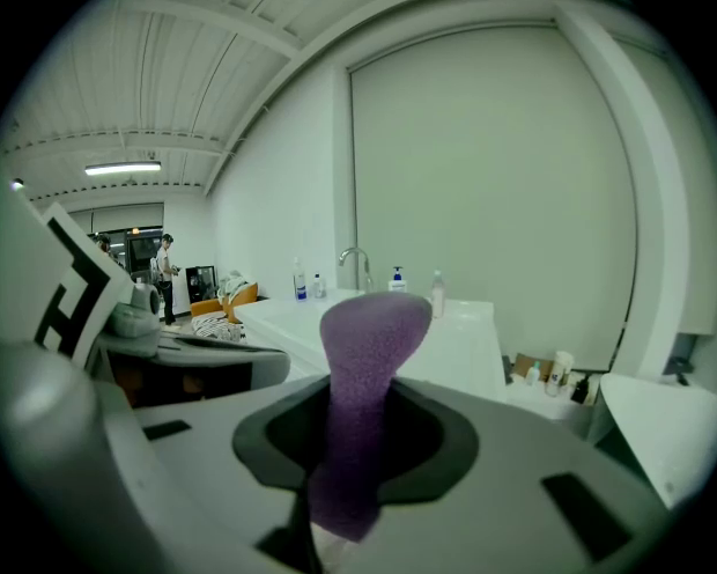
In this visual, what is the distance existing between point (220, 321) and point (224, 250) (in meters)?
1.348

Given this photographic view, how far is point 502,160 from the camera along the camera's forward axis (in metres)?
0.543

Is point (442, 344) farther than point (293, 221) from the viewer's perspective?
No

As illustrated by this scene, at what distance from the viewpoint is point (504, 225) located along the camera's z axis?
0.605m

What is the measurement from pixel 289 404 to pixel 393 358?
59 mm

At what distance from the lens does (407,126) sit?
29.54 inches

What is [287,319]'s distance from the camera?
24.52 inches

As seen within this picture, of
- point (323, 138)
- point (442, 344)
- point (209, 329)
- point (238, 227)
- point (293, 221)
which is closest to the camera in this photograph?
point (442, 344)

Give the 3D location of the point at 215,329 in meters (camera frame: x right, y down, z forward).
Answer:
(-1.417, 0.418, 1.429)

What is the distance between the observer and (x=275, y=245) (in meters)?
1.333

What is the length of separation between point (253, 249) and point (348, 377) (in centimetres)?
192.2

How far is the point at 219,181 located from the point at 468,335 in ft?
13.782

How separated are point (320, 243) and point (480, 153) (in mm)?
962

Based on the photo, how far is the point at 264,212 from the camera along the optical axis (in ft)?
4.609

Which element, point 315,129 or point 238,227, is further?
point 238,227

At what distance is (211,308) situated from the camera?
2.014m

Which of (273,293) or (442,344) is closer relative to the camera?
(442,344)

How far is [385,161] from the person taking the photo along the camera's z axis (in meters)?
0.869

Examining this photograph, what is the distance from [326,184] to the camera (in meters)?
0.924

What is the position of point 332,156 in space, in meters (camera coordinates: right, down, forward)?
(-0.152, -0.755, 0.872)

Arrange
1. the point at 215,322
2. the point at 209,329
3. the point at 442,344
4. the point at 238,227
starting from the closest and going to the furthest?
the point at 442,344, the point at 209,329, the point at 215,322, the point at 238,227

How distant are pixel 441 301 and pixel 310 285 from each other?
2.354 feet

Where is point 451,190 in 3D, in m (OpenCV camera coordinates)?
(0.440, -0.458, 0.709)
